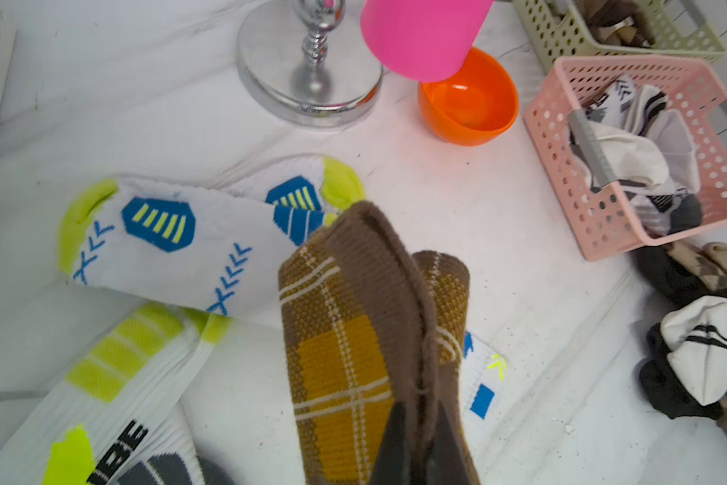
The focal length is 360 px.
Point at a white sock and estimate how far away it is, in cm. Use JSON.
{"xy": [104, 411], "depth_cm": 20.7}
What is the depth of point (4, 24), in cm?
28.5
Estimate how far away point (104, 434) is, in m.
0.203
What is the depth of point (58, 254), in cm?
25.3
